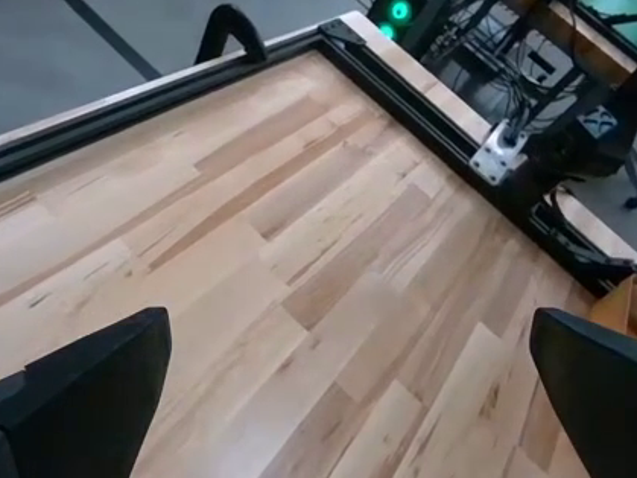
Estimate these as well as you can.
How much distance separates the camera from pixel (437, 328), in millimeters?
Approximately 527 millimeters.
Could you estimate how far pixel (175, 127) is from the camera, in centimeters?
Approximately 52.8 centimeters.
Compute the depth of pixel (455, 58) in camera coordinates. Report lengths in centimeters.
Approximately 251.0 centimeters.
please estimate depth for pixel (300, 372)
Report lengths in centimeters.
Approximately 42.9 centimeters.
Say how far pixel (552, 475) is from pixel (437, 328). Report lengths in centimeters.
Approximately 17.9 centimeters.
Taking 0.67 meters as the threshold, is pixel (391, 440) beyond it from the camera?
No.
